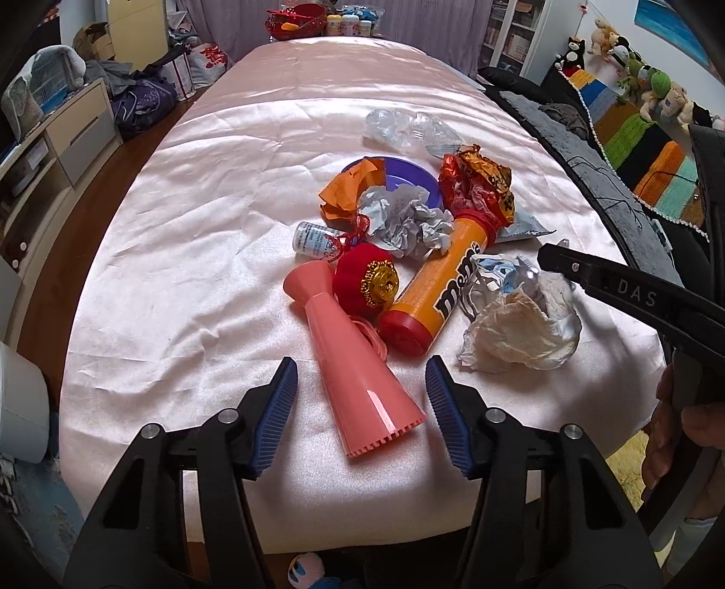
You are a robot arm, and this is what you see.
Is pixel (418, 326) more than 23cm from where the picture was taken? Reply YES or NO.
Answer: NO
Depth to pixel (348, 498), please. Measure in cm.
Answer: 10.0cm from the camera.
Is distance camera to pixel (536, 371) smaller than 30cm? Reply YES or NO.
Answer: YES
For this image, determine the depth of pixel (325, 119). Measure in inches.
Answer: It's 10.5in away.
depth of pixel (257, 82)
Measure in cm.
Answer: 34.4cm or so.
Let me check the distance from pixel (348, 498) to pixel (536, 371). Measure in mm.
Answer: Best guess: 127mm.
